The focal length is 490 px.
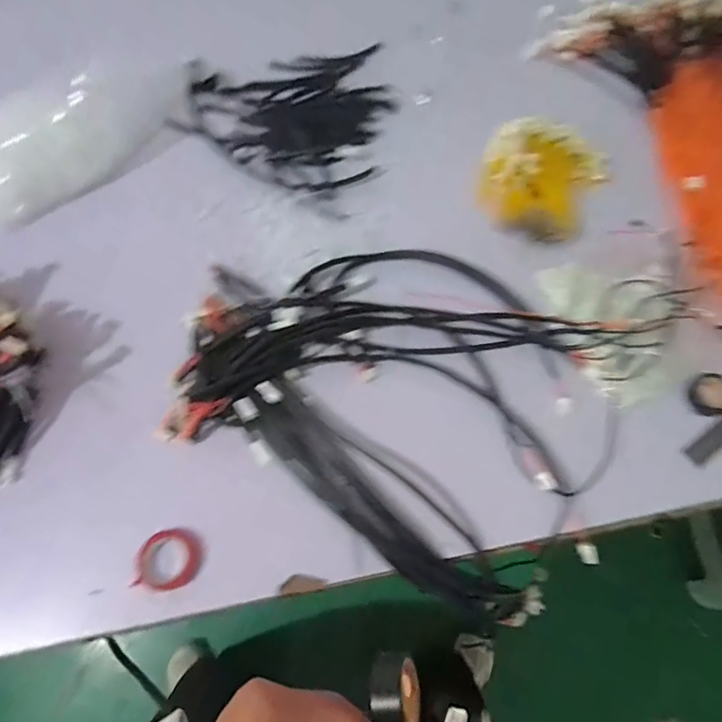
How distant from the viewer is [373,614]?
114.1 cm

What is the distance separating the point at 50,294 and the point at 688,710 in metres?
1.780

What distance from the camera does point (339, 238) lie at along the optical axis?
65.9 cm

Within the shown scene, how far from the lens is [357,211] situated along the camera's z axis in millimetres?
668

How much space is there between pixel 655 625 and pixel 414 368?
1.229m

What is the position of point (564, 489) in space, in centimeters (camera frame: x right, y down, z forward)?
(21.6, 13.6, 51.9)

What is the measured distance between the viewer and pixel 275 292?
2.107 feet

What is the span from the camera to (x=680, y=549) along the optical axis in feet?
3.983

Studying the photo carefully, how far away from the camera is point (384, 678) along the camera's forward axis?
28.6 centimetres

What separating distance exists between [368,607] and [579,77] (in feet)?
3.719

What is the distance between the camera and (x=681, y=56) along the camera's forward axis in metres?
0.776

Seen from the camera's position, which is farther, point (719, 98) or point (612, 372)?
point (719, 98)

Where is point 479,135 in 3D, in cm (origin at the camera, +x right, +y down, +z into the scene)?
(17.8, -33.6, 73.0)

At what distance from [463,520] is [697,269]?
1.385 ft

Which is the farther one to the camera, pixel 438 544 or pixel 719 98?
pixel 719 98

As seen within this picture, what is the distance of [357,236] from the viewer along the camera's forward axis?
0.662 m

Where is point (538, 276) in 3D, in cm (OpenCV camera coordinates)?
(23.3, -11.2, 64.4)

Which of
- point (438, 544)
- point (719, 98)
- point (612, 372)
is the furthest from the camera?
point (719, 98)

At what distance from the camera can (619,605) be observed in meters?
1.362

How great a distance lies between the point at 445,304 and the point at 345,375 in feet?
0.550

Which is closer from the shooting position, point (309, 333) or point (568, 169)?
point (309, 333)

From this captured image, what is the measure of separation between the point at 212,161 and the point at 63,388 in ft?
1.205

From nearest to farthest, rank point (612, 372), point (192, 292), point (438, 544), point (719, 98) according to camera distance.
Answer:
point (438, 544) < point (612, 372) < point (192, 292) < point (719, 98)
